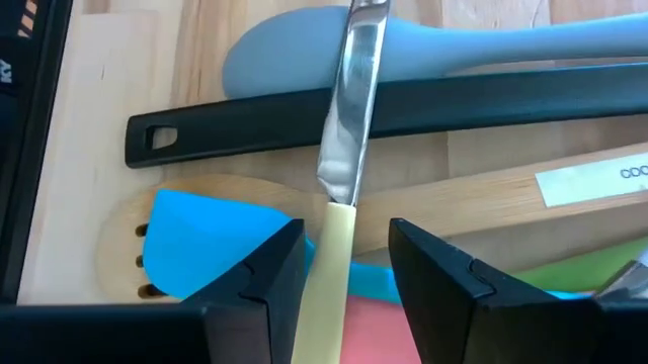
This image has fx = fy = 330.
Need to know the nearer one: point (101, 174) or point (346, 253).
point (346, 253)

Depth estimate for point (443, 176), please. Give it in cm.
roughly 12.6 centimetres

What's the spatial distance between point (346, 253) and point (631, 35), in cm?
roughly 12.3 centimetres

